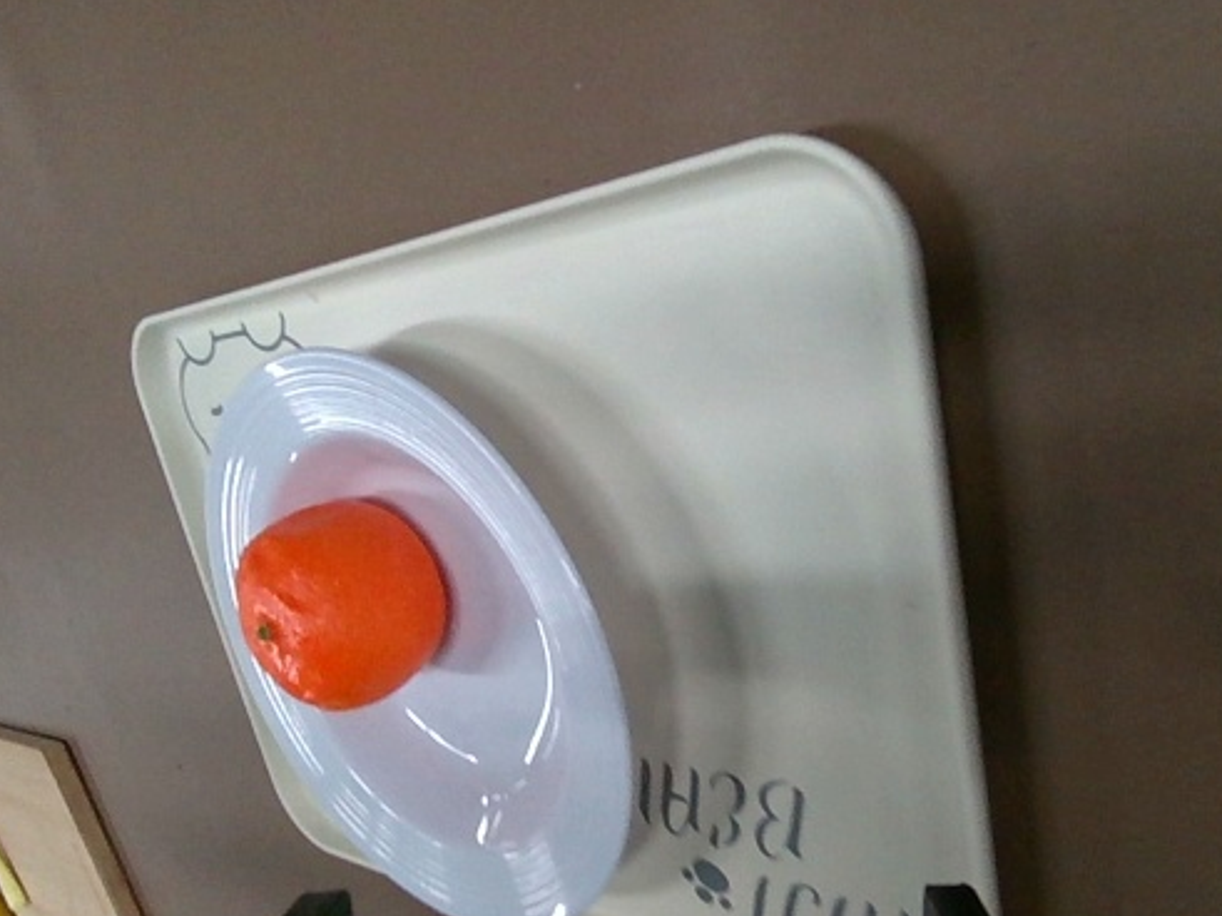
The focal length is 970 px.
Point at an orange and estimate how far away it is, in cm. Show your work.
Position in the image: (342, 601)
Edges: (291, 513), (392, 690)
Size in the image = sqrt((392 - 291)^2 + (690 - 513)^2) = 204 px
Real size: about 7.2 cm
Distance = focal length * real size / size in the image = 970 * 7.2 / 204 = 34.2 cm
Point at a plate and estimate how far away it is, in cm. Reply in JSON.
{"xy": [481, 782], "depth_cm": 38.5}
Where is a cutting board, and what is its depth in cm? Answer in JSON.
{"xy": [43, 820], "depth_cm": 77.9}
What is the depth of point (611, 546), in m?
0.306
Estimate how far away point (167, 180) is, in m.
0.390
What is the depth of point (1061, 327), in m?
0.207
